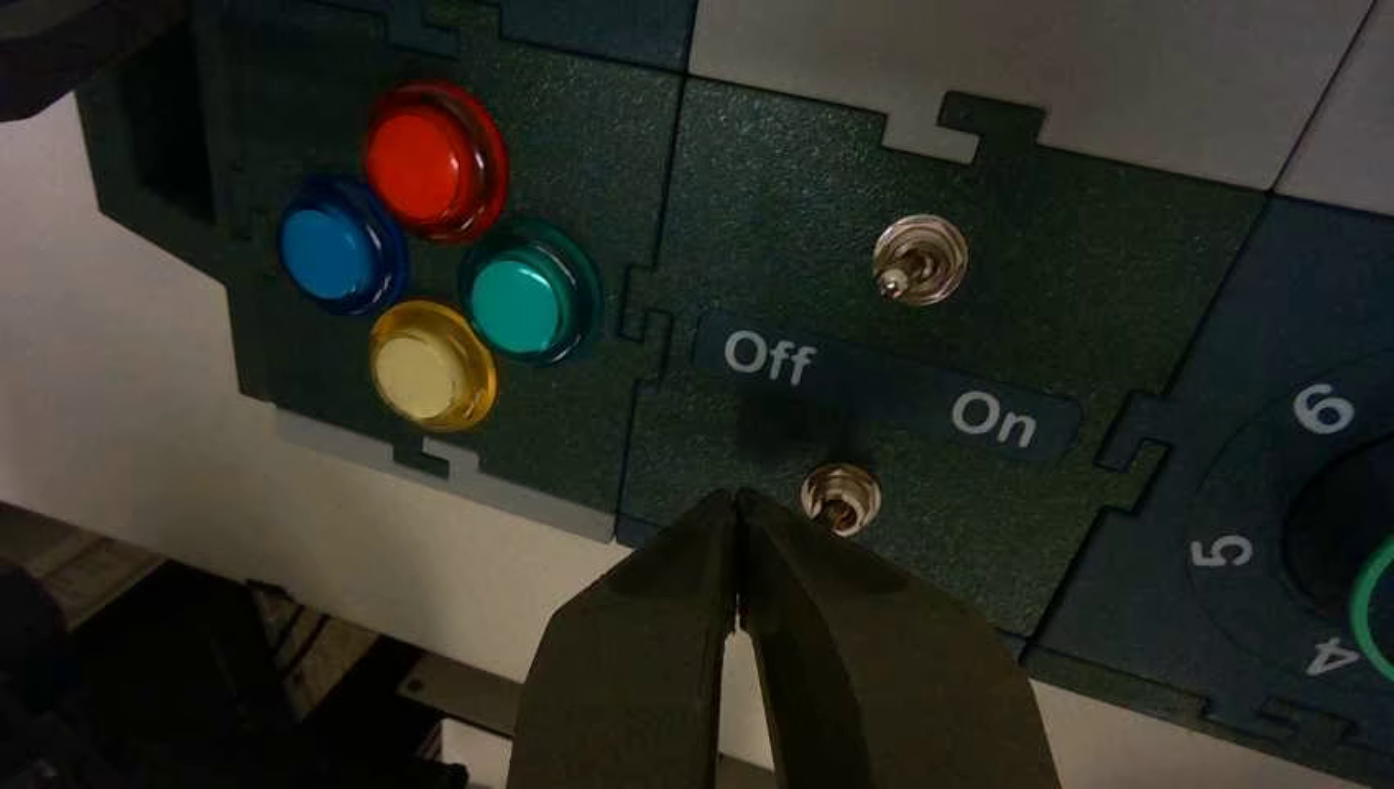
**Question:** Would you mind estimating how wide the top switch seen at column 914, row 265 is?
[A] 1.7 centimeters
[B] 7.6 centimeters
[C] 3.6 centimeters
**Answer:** A

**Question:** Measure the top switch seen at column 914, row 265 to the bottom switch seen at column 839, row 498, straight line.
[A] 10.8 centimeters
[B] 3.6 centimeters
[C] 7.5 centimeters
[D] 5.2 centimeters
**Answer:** D

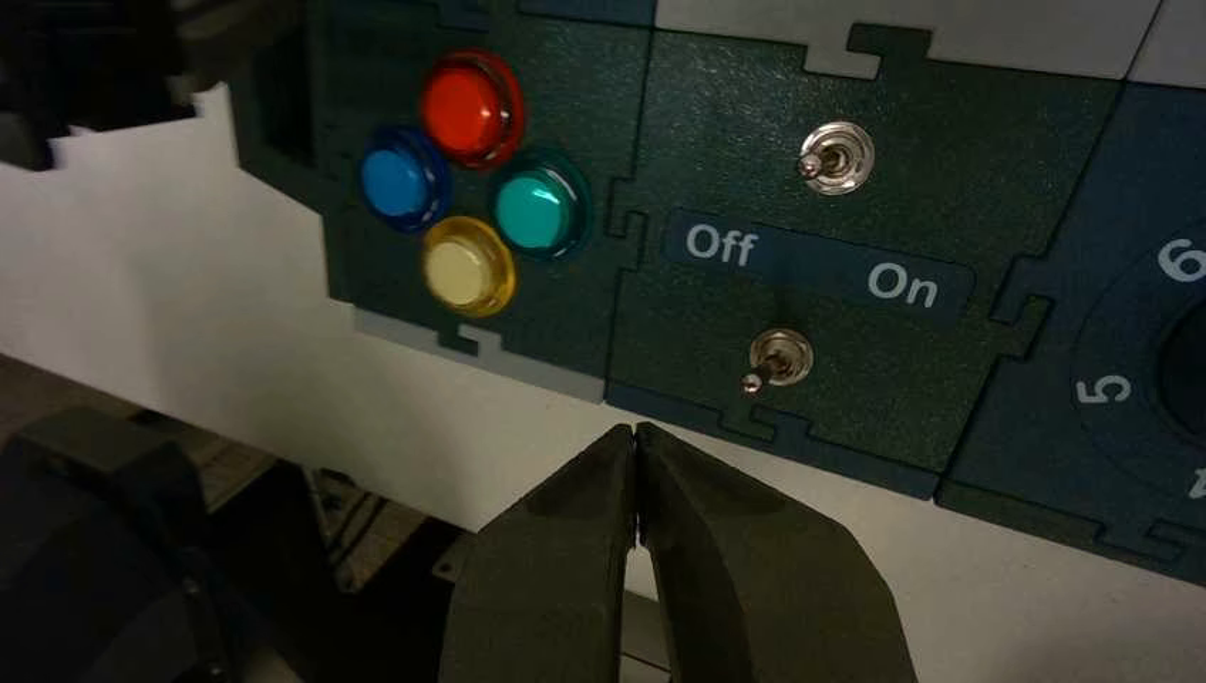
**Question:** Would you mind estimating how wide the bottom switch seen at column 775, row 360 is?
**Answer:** 1.8 centimeters

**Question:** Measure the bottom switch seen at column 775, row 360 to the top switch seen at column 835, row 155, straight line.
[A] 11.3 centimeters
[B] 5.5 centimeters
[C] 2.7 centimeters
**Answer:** B

